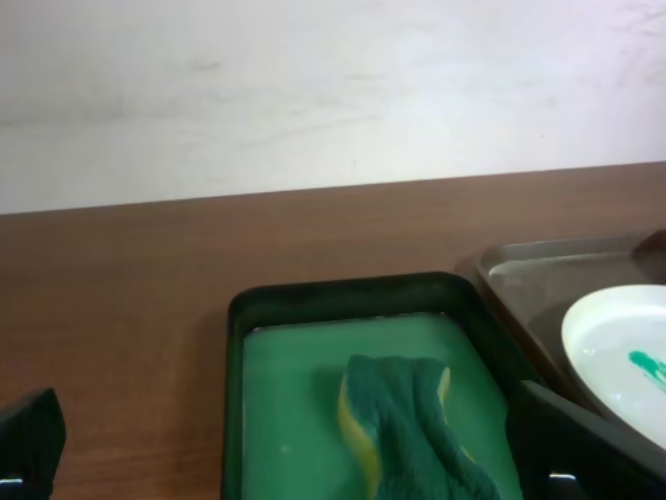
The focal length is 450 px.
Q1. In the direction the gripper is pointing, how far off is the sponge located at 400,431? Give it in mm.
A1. 110

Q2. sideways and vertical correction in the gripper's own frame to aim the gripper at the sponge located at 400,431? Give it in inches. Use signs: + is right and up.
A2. 2.5, -5.0

